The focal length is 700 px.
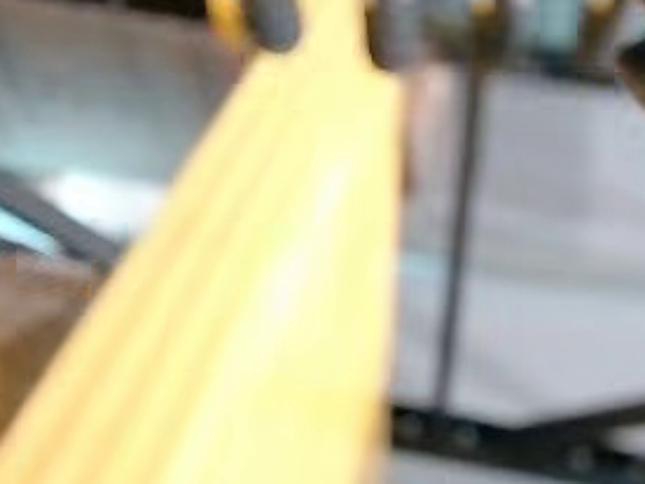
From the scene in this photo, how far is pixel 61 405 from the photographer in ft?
0.671

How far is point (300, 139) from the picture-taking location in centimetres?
27.6

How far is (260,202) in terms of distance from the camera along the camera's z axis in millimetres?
254

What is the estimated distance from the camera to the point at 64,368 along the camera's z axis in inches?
8.38

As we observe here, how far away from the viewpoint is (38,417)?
0.665ft

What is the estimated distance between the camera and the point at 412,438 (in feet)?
2.020

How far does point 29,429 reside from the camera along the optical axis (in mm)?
201

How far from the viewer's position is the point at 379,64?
0.492 feet

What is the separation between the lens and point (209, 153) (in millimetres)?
274
